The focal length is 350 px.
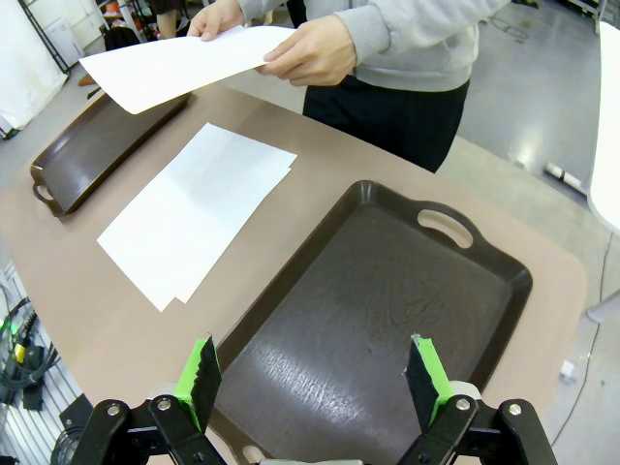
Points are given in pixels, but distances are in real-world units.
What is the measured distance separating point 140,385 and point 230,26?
565mm

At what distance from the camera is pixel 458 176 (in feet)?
5.234

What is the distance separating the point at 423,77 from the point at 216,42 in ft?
1.193

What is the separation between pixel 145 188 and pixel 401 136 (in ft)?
1.740

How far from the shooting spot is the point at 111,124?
0.688 m

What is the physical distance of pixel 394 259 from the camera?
0.457 metres

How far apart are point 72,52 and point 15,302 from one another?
3.572 meters

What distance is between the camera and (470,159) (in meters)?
1.643

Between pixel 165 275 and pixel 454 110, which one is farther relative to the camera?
pixel 454 110

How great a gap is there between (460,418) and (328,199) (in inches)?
17.82

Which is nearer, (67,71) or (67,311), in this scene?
(67,311)

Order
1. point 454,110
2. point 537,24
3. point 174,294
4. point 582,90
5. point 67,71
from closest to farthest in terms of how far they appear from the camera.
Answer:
1. point 174,294
2. point 454,110
3. point 582,90
4. point 537,24
5. point 67,71

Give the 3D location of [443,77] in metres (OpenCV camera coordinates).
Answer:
(0.238, -0.300, 0.564)

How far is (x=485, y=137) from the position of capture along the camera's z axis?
171.9 centimetres

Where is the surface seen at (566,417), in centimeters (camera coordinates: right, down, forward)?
(98.6, 68.5, 97.8)

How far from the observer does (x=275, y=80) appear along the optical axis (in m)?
2.106

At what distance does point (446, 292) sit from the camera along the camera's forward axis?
16.75 inches

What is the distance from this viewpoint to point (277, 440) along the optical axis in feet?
1.178

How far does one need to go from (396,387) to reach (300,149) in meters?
0.399

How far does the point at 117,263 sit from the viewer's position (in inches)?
19.94

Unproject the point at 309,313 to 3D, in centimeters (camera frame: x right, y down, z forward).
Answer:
(-0.5, 9.0, 43.3)

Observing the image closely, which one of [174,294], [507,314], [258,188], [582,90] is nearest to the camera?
[507,314]
